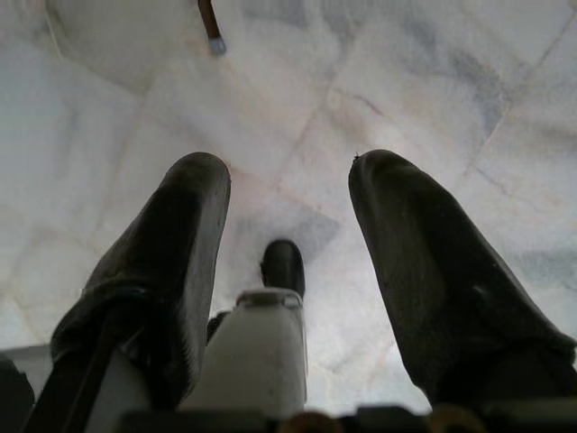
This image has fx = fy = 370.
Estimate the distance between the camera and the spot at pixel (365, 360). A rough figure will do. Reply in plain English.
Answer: Close to 60 cm.
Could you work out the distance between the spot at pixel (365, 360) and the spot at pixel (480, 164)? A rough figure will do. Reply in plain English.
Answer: Around 37 cm, point to point.
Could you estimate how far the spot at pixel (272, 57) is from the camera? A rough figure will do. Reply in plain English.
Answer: Somewhere near 57 cm.
